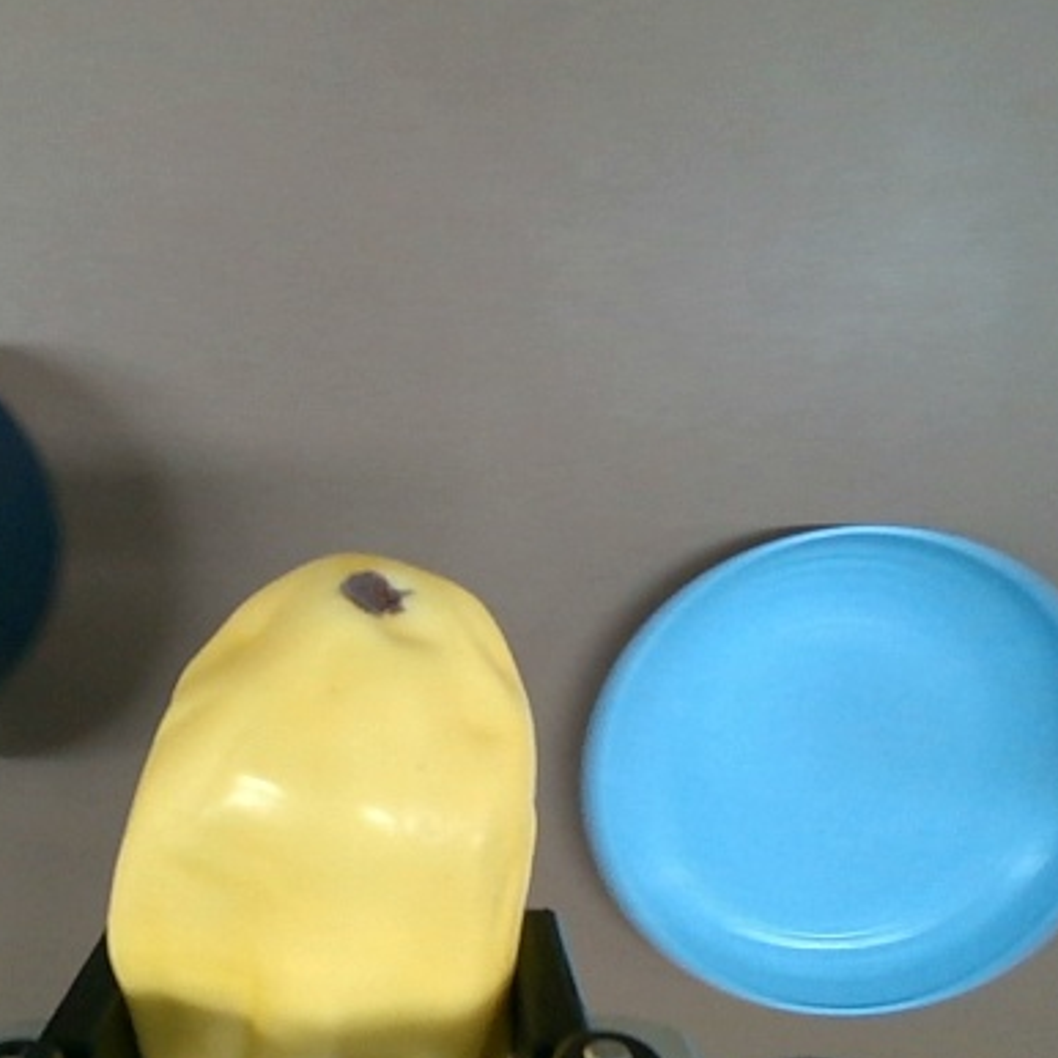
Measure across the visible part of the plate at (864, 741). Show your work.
True size ≈ 19.6 cm
Edge pixels: (857, 527), (857, 1012)
Size in pixels = 1012 - 527 = 485 px
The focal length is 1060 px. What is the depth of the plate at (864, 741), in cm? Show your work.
Distance from the camera = focal length × true size / size in pixels = 1060 × 19.6 / 485 = 42.8 cm
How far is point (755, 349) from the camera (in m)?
0.400
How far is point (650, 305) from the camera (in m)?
0.400
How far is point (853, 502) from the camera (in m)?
0.406
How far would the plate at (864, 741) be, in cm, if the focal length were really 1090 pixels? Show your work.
Distance from the camera = focal length × true size / size in pixels = 1090 × 19.6 / 485 = 44.0 cm
